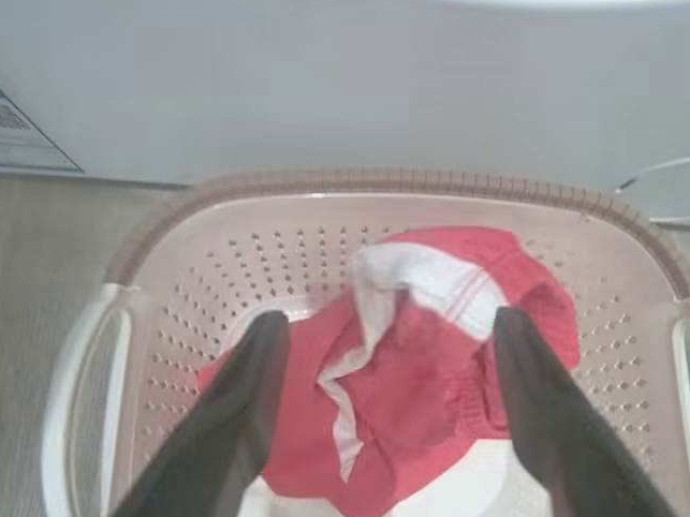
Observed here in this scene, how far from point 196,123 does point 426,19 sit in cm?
16.0

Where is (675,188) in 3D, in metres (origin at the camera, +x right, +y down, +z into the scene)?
(0.231, -0.050, 0.346)

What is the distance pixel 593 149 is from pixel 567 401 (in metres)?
0.277

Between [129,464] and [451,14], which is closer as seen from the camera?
[451,14]

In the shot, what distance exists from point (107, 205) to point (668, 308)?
1.385 feet

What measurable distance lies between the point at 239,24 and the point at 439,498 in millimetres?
322

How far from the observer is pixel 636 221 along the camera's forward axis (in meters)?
0.269

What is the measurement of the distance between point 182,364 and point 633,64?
12.59 inches

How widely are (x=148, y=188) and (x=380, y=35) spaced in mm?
282

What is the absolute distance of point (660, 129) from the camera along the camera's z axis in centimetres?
28.5

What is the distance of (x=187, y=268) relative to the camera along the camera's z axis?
0.329 m

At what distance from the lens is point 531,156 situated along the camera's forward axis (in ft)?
1.066

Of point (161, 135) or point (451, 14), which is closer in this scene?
point (451, 14)

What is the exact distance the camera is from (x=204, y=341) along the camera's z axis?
15.39 inches

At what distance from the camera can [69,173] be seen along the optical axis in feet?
1.391

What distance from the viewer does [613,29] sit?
0.723 ft

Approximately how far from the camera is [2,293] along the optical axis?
0.441m

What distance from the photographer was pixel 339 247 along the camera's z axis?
13.88 inches

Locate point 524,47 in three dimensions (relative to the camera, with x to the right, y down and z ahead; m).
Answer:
(0.082, -0.096, 0.238)

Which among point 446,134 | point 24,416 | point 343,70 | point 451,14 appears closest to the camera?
point 451,14

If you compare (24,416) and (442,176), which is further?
(24,416)

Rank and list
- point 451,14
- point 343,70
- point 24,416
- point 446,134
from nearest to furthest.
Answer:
point 451,14 → point 343,70 → point 446,134 → point 24,416

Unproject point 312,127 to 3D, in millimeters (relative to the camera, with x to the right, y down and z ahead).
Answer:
(-18, -77, 320)
